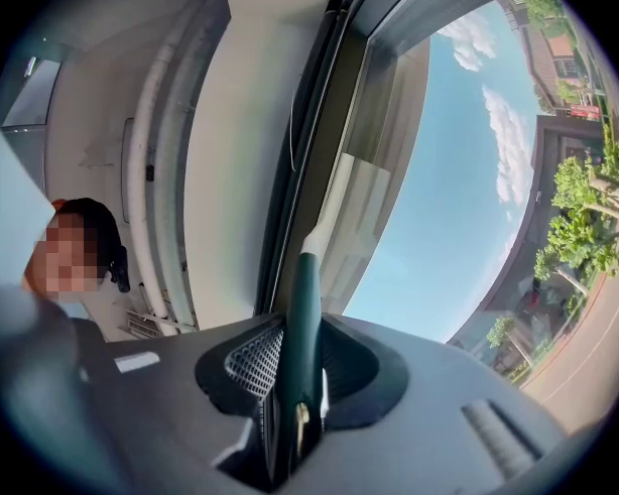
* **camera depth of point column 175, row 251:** 62 cm
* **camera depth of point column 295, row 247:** 32 cm
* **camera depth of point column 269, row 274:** 35 cm
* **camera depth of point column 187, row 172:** 31 cm
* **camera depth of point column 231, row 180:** 35 cm
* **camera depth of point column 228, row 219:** 39 cm
